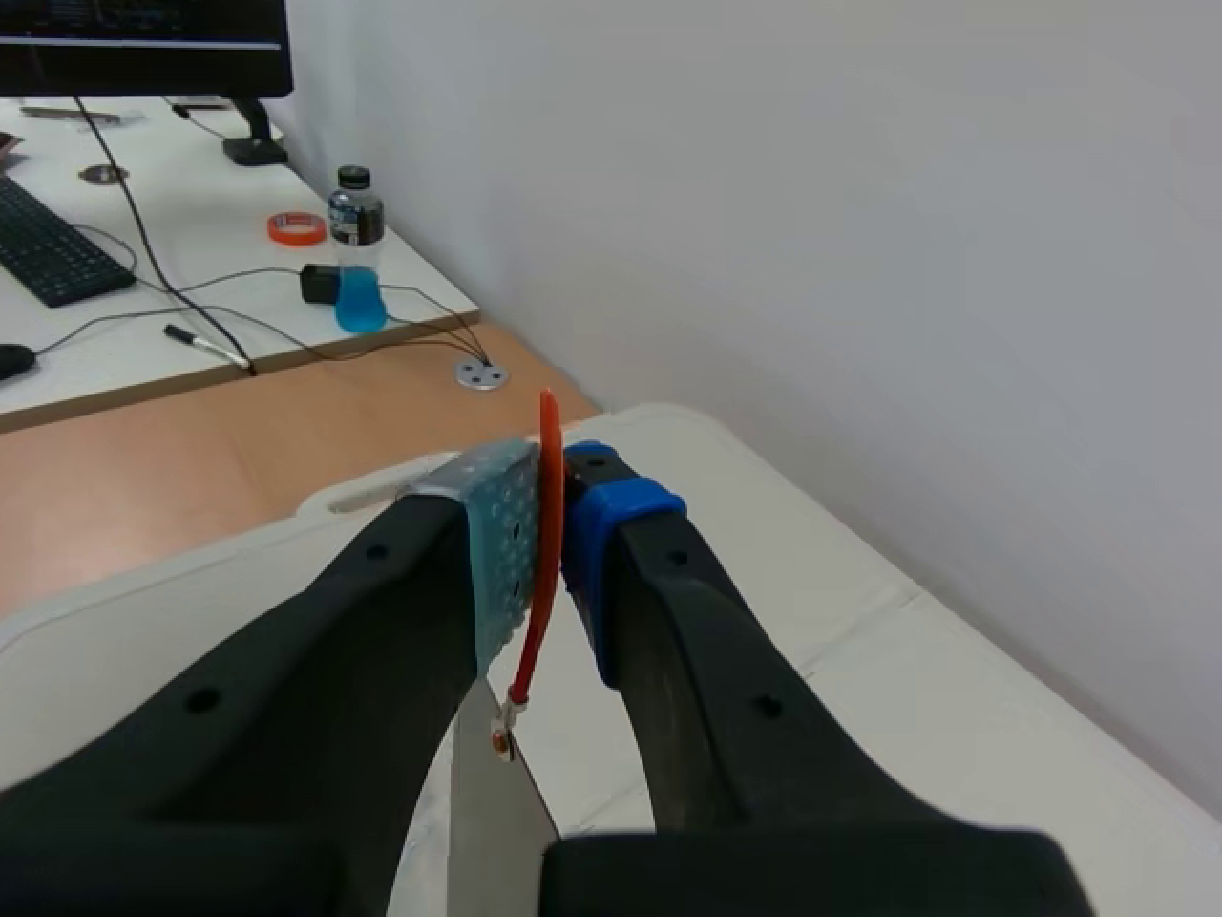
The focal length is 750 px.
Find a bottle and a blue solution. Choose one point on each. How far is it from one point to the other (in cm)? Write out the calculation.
Bottle: at (358, 218), depth: about 95.5 cm
Blue solution: at (358, 306), depth: about 104.9 cm
Offset in the image plane: about 10.0 cm
Depth offset = 104.9 - 95.5 = 9.4 cm
Distance = sqrt(offset in the image plane^2 + depth offset^2) = sqrt(10.0^2 + 9.4^2) = 13.7 cm
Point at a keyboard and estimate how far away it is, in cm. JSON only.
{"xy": [48, 256], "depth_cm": 105.5}
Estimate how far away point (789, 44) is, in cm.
64.5
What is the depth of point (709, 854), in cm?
4.3
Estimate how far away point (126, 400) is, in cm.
89.2
